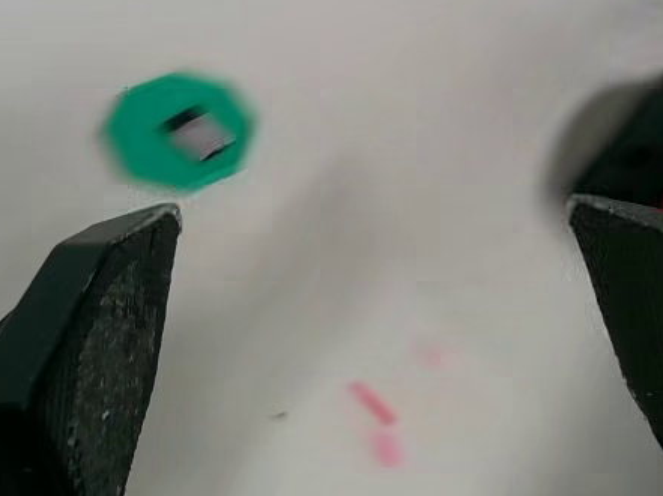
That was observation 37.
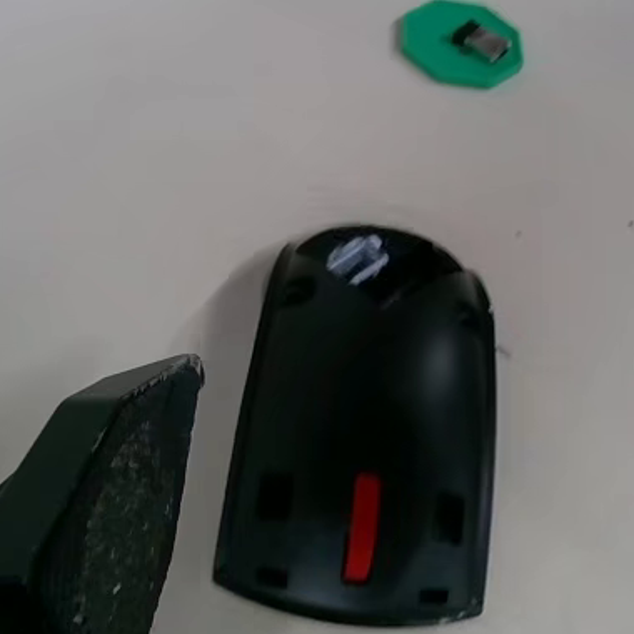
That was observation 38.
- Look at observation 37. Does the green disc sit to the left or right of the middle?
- Left
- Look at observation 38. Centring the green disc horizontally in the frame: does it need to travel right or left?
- Left
